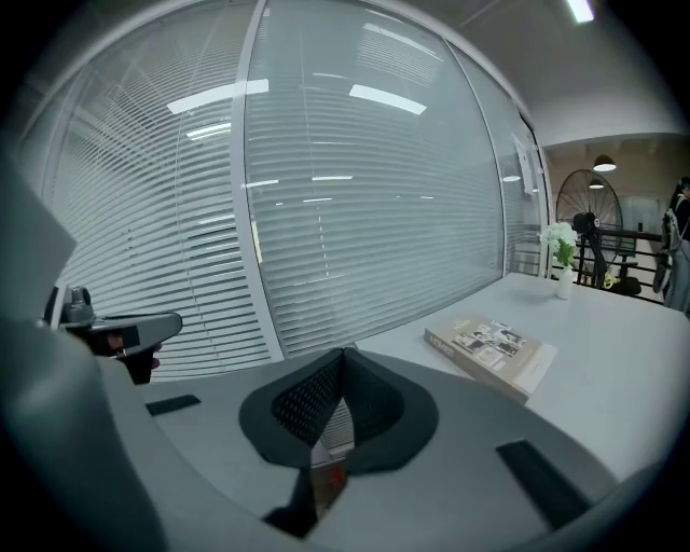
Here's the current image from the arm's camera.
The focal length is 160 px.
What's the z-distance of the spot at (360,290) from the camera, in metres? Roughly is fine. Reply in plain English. The camera sees the spot at (360,290) at a depth of 0.42 metres.
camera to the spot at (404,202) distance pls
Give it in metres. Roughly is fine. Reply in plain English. The spot at (404,202) lies at roughly 0.42 metres from the camera.
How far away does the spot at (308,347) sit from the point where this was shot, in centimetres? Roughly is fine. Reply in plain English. The distance between the lens and the spot at (308,347) is 40 centimetres.
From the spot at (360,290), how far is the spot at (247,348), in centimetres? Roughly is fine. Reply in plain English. From the spot at (360,290) to the spot at (247,348) it is 33 centimetres.
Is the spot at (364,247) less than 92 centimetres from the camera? Yes
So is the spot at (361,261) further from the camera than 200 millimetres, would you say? Yes
